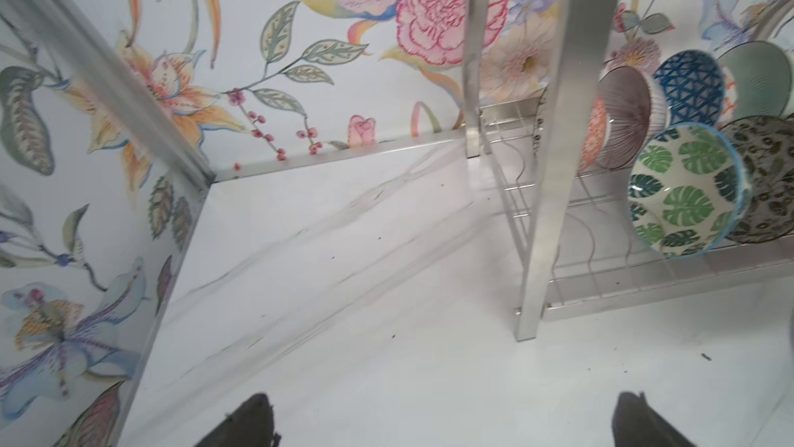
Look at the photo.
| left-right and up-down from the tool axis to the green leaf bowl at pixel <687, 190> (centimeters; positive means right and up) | (26.7, -5.6) |
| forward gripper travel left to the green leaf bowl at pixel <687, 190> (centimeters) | 28.1 |
